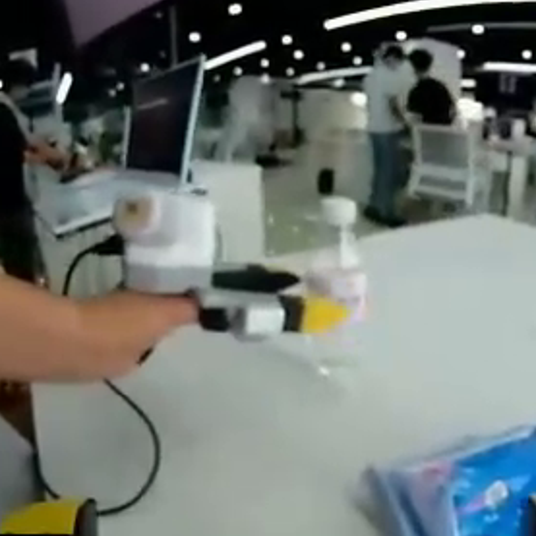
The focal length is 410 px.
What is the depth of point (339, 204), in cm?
35.9
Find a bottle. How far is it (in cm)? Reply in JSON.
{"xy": [337, 273], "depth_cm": 37.5}
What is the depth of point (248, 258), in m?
2.21
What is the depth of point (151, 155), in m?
0.75
